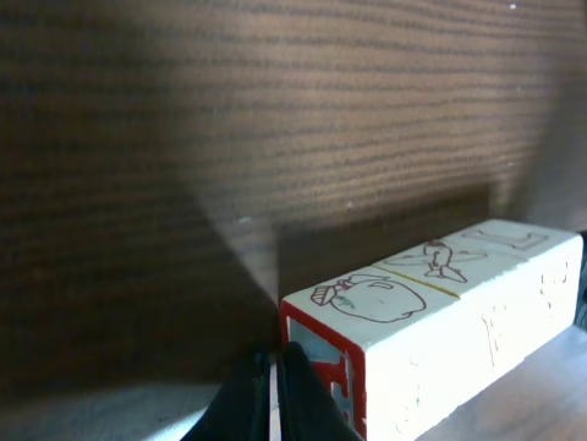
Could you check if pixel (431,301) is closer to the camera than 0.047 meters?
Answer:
no
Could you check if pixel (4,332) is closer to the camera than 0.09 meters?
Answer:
yes
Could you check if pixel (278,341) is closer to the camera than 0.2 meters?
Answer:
yes
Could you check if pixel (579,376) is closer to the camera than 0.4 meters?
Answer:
yes
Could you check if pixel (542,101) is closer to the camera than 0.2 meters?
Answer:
yes
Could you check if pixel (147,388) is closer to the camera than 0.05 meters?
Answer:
no
